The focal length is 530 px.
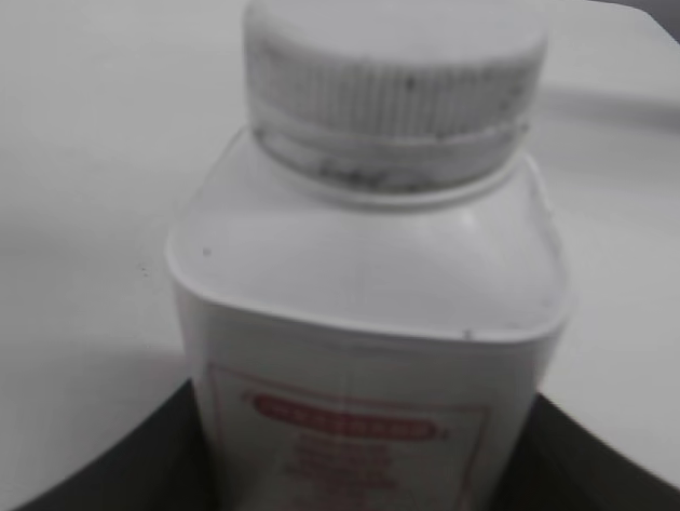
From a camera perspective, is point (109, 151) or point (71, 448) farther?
point (109, 151)

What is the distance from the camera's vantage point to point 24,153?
0.234 m

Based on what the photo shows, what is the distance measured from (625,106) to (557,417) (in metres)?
0.297

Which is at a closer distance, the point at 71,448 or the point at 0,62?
the point at 71,448

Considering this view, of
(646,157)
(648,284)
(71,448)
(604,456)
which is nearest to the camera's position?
(604,456)

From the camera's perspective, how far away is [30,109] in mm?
264

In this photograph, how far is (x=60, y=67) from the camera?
0.993 ft

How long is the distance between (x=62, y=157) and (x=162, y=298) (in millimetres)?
104

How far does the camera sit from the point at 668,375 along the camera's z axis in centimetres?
16.7

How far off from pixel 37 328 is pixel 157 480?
4.47 inches

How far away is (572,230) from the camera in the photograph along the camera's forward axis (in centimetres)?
22.1

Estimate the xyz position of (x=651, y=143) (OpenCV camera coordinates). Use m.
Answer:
(0.168, -0.061, 0.286)

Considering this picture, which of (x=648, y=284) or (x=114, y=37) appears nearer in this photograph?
(x=648, y=284)

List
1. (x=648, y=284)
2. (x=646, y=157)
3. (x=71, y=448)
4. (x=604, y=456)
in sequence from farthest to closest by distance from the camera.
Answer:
(x=646, y=157)
(x=648, y=284)
(x=71, y=448)
(x=604, y=456)

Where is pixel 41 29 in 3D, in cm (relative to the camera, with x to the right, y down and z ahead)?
(-19.4, -14.7, 34.3)

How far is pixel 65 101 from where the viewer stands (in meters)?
0.274

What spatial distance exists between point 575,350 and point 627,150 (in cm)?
15.6

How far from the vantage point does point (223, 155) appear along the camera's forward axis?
0.806ft

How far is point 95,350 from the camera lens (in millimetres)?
160

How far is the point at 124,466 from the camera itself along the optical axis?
7.4cm

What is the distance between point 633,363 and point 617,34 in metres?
0.356

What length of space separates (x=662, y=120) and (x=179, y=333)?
0.966 ft

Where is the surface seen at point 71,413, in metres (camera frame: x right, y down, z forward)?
(-0.071, 0.042, 0.144)
